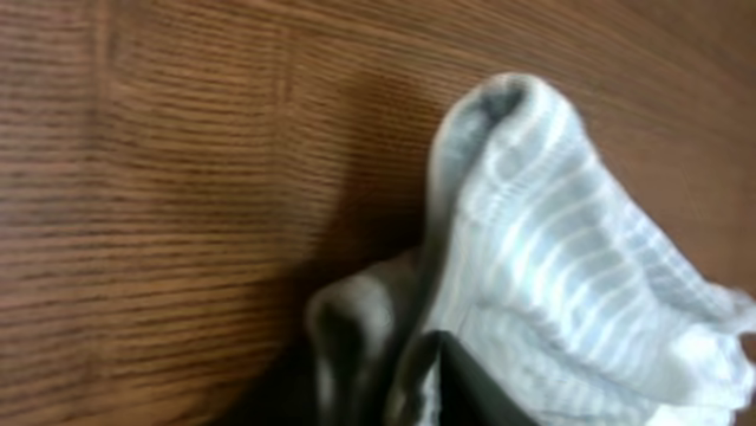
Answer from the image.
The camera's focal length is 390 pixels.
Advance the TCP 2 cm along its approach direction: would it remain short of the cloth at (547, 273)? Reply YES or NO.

YES

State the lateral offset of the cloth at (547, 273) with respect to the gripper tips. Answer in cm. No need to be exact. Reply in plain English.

In the left-right direction, the cloth at (547, 273) is displaced from the claw by 6 cm to the right.

